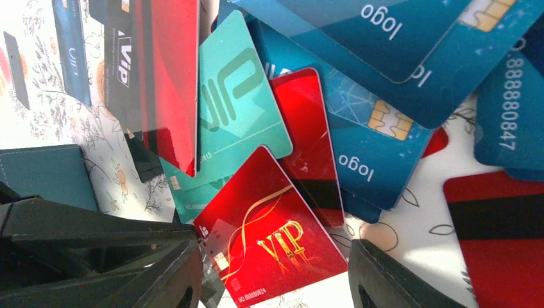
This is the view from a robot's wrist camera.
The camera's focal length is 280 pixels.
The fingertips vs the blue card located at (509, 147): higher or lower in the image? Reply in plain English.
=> The fingertips are lower in the image.
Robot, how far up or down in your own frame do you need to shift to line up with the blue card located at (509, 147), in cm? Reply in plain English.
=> 4.7cm up in the tool frame.
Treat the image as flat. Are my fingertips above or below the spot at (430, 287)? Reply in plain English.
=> The fingertips appear above the spot at (430, 287) in the image.
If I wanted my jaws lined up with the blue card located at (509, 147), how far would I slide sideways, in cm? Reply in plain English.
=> Roughly 5.2cm to the right for the blue card located at (509, 147).
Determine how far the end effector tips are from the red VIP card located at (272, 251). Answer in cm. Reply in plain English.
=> Something like 2.3cm.
